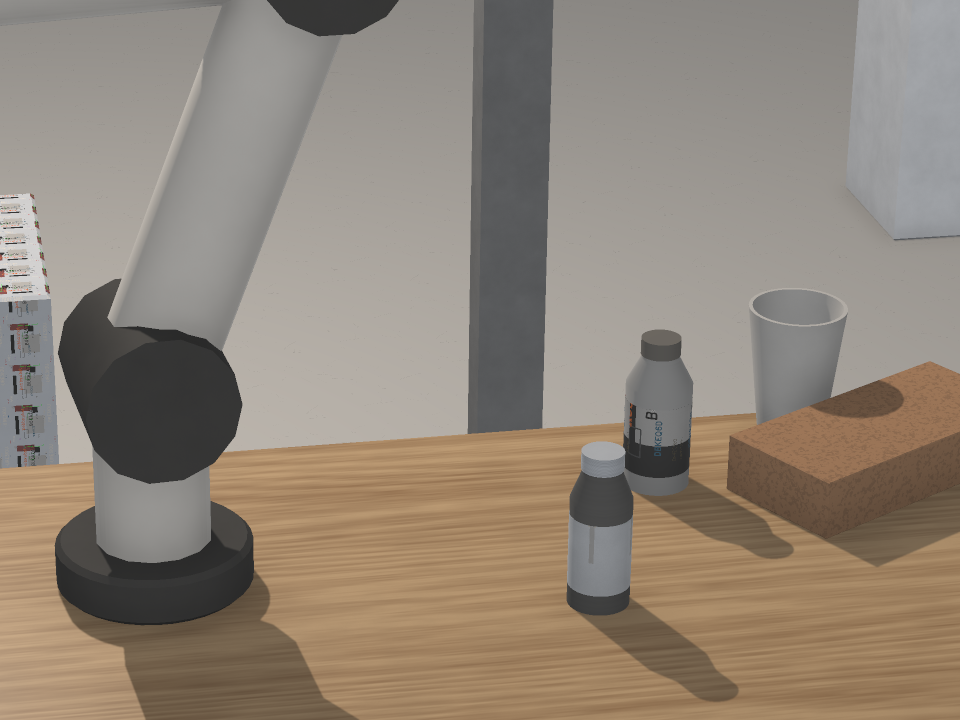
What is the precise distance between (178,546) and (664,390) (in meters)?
0.39

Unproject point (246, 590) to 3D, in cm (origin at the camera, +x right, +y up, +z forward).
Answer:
(-16.3, -16.1, 198.4)

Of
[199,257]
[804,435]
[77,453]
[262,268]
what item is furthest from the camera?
[262,268]

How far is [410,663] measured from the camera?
1.90m

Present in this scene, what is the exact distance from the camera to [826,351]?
7.211 feet

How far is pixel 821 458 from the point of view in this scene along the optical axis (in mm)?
2094

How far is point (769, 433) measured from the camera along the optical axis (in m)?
2.13

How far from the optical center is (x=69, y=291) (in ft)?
14.74

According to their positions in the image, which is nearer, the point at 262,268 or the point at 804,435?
the point at 804,435

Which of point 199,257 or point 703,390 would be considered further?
point 703,390

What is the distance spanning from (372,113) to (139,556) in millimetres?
3396

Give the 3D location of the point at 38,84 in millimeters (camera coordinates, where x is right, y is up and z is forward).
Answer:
(-842, 525, 5421)

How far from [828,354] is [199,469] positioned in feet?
1.79

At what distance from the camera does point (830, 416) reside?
7.091ft

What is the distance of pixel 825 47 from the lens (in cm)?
570.6

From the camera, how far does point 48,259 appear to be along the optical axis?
4.61 meters

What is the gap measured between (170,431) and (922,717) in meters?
0.53

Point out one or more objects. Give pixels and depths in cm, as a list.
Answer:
- box [854, 452]: 210.4 cm
- bottle [658, 417]: 211.0 cm
